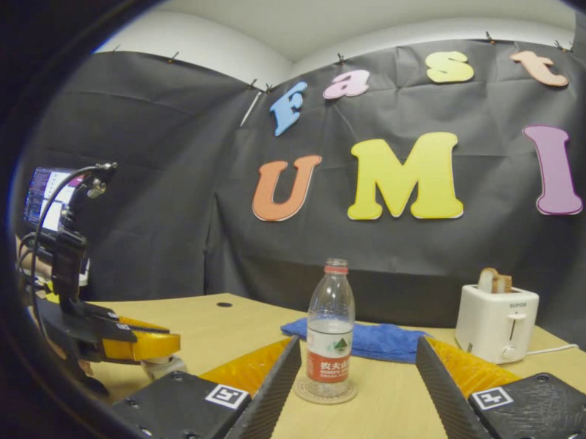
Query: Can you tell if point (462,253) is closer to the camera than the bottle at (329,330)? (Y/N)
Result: N
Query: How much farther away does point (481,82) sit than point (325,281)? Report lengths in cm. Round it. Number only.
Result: 25
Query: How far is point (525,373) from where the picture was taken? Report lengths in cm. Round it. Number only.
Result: 16
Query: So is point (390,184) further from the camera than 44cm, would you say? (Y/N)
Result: Y
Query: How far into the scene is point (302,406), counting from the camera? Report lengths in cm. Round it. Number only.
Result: 23
